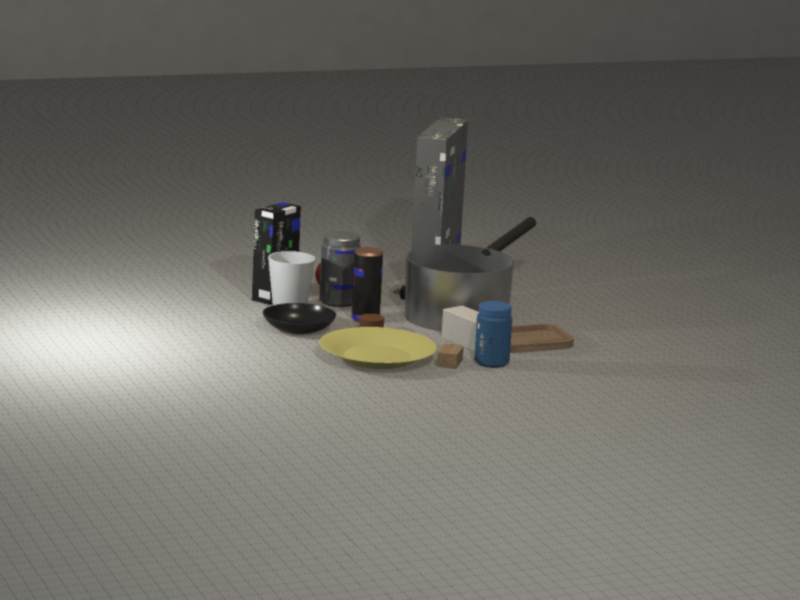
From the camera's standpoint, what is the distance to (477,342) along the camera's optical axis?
4144mm

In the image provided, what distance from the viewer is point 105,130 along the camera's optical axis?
580.4 cm

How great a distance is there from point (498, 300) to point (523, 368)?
0.232 meters

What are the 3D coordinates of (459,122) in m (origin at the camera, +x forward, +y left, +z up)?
(4.586, -0.115, 0.344)

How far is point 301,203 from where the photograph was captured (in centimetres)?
520.3

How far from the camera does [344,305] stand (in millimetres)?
4449

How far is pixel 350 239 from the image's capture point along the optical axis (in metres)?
4.420

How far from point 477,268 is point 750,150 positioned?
1.673m

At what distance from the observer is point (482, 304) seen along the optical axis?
4.141 metres

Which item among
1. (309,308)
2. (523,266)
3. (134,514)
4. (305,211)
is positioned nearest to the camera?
(134,514)

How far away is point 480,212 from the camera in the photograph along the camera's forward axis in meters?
5.207

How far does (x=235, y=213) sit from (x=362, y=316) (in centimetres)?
86.3

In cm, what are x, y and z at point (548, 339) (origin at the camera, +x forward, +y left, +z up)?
(431.4, -27.1, -7.2)

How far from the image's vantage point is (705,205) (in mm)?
5376

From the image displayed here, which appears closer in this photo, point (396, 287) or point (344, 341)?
point (344, 341)

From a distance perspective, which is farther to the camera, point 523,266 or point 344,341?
point 523,266

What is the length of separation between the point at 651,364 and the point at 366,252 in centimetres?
56.0
